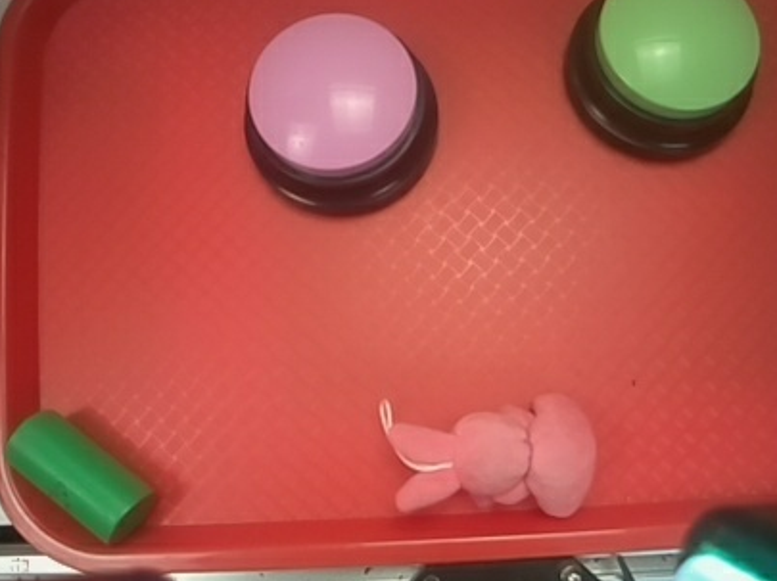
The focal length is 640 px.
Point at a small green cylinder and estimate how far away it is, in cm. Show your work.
Position in the image: (81, 478)
Endpoints: (17, 426), (140, 524)
Size in the image = sqrt((140 - 17)^2 + (524 - 426)^2) = 157 px
True size ≈ 6.6 cm
Distance = focal length * true size / size in the image = 640 * 6.6 / 157 = 26.9 cm
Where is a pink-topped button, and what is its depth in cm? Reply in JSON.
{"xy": [338, 108], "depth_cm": 25.2}
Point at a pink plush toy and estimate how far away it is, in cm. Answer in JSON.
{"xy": [509, 455], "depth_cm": 24.9}
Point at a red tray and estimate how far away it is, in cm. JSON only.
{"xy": [208, 277], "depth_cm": 28.7}
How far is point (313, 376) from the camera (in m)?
0.28
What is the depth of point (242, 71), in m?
0.29
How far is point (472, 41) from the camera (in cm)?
29.1
